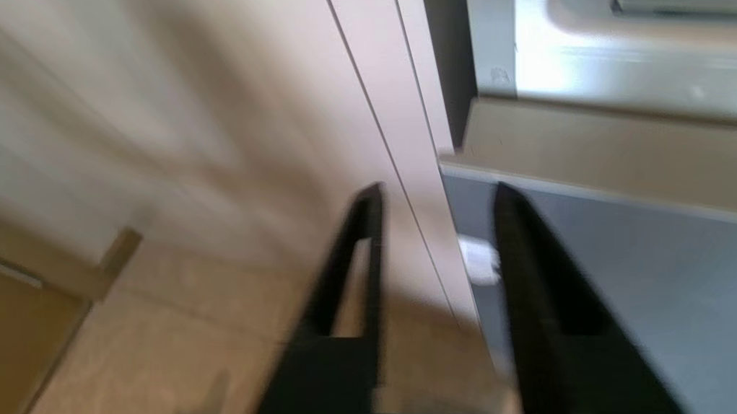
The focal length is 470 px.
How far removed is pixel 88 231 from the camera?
1.249 m

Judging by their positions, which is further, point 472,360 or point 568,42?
point 472,360

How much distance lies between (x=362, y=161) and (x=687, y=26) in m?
0.306

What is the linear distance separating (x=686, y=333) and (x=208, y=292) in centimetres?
115.2

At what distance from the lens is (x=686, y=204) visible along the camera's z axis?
0.759 ft

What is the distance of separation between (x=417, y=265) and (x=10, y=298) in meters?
1.013

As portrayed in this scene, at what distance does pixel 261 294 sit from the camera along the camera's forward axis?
3.964ft

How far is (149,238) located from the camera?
52.31 inches

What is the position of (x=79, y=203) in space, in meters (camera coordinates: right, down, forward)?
(-0.720, -0.008, 1.205)

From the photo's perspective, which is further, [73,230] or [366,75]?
[73,230]

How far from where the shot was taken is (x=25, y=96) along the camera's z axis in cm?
68.4

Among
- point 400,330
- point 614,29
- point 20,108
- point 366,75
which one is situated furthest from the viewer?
point 400,330

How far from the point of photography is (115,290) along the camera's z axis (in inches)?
53.35

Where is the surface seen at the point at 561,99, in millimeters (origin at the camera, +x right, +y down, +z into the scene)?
(118, -66, 278)

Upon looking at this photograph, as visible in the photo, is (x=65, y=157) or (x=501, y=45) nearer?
(x=501, y=45)

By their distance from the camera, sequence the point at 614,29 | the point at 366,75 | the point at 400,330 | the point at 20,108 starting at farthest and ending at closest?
the point at 400,330 → the point at 20,108 → the point at 366,75 → the point at 614,29

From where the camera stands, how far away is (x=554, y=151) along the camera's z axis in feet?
0.877

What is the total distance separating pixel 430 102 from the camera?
1.171ft

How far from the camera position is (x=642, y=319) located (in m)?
0.359

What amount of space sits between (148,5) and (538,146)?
0.322 m

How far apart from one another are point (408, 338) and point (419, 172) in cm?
69.5

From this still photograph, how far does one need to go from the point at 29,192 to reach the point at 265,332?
61.8 centimetres

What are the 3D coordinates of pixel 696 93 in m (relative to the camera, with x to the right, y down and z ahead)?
(0.180, -0.062, 0.242)
